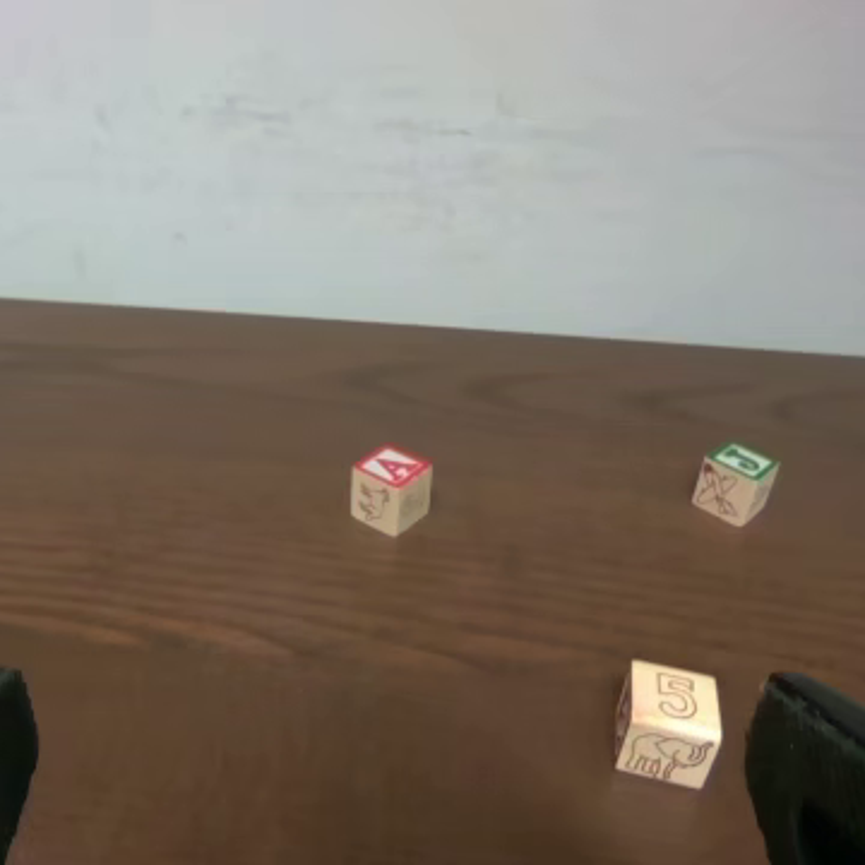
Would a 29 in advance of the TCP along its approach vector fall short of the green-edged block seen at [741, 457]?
No.

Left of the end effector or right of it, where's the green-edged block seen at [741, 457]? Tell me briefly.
Easy: right.

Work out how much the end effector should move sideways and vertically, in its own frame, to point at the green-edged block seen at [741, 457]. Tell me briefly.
You'd move 7.5 in right and 4.8 in down.

